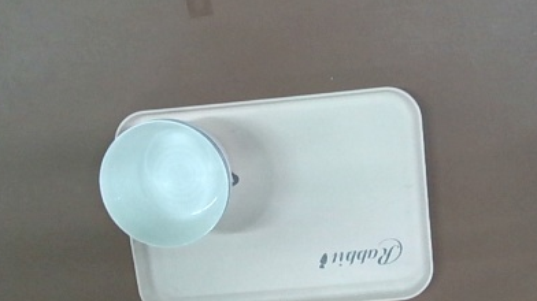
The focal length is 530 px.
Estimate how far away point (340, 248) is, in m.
0.551
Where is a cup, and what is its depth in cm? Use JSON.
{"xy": [163, 177], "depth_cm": 52.7}
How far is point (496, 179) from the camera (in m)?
0.538
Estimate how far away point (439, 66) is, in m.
0.522
